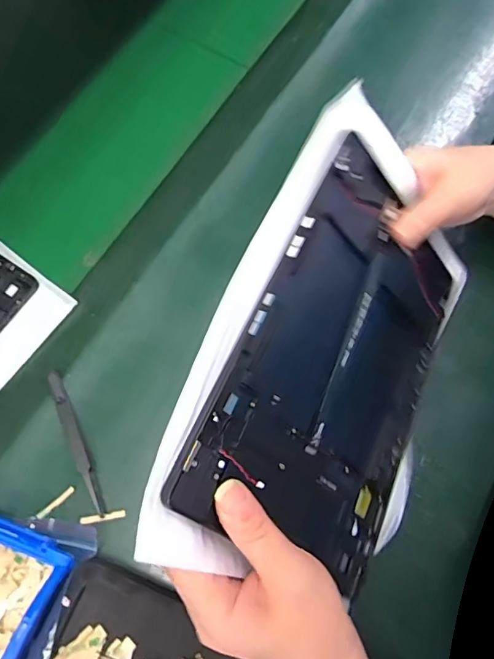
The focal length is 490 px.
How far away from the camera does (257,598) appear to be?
8.77 inches

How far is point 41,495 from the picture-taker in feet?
1.182

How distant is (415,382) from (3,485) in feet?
1.010

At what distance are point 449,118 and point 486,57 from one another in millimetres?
86

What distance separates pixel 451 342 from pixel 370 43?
31.6cm

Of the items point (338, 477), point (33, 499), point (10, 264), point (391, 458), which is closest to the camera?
point (338, 477)

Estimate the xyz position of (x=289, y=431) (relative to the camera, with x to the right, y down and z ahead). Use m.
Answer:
(0.023, 0.054, 0.260)

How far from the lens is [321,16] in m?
0.510

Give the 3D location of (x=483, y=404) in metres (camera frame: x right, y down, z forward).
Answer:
(0.186, 0.059, 0.385)

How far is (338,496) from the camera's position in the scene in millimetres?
285

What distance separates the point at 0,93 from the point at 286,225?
0.601 meters

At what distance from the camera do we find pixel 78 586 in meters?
0.324

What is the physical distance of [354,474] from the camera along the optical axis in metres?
0.295

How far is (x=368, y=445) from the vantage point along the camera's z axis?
0.309 metres

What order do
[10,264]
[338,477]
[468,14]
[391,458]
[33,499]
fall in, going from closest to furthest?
[338,477], [391,458], [33,499], [10,264], [468,14]

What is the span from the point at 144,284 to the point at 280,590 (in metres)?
0.258

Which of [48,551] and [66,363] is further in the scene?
[66,363]

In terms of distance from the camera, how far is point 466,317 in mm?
417

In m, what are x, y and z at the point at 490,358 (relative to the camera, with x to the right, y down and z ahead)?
(0.198, 0.024, 0.399)

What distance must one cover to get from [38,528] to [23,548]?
3.0 cm

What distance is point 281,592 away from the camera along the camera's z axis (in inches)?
8.66

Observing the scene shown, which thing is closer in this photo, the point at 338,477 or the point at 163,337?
the point at 338,477

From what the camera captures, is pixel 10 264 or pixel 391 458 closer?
pixel 391 458
